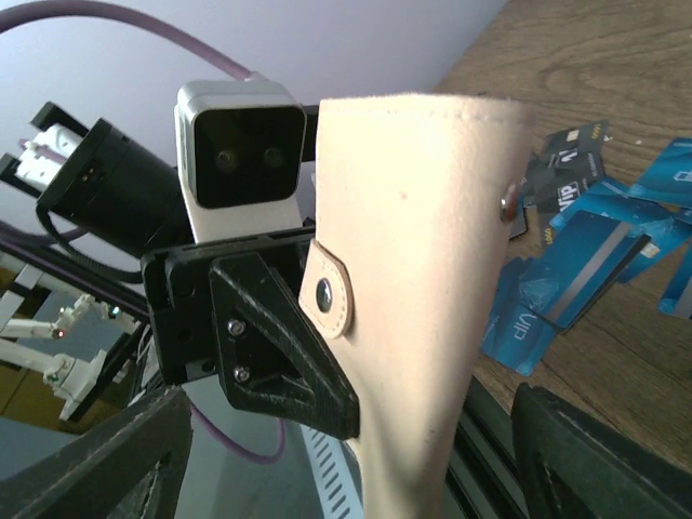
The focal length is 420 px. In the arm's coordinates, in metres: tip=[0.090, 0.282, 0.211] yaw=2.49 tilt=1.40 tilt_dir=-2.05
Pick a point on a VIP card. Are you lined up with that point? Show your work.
VIP card: pixel (664, 183)
Spot straight below the gripper: (384, 430)
Offset right in the image ≈ 0.114 m
Offset up in the image ≈ 0.205 m
Image right, in the arm's axes = (cos(yaw), sin(yaw)) = (cos(2.49), sin(2.49)) = (-0.795, 0.606)
Image up, in the arm's axes = (-sin(yaw), cos(yaw)) = (-0.606, -0.795)
Move = offset right × image right + offset up × image up = 0.114 × (-0.795, 0.606) + 0.205 × (-0.606, -0.795) = (-0.215, -0.094) m
Goal = tip + move = (0.090, 0.282) + (-0.215, -0.094) = (-0.125, 0.188) m
Distance to move = √((-0.215)² + (-0.094)²) = 0.235 m
Lined up (within 0.02 m)? 0.235 ≥ 0.02, so no
